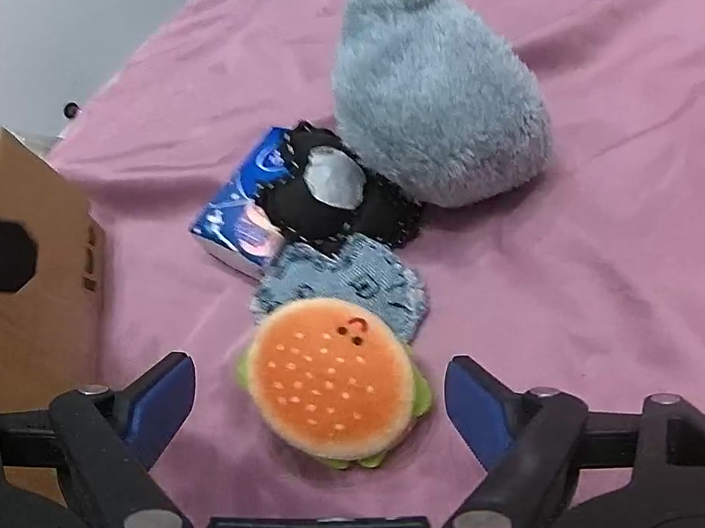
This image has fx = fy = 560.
Q: How wide is the grey furry plush seen at <438, 105> from the gripper's point of view, in cm? Tell me briefly.
A: Maybe 9.5 cm.
Q: Which of the blue tissue pack or the grey furry plush seen at <438, 105> is the shorter distance from the camera? Answer in a sentence.
A: It looks like the grey furry plush is nearer.
Q: Which has more distance from the camera: the burger plush seen at <326, 372> or the cardboard box seen at <22, 349>? Tell me briefly.
A: The cardboard box, I'd say.
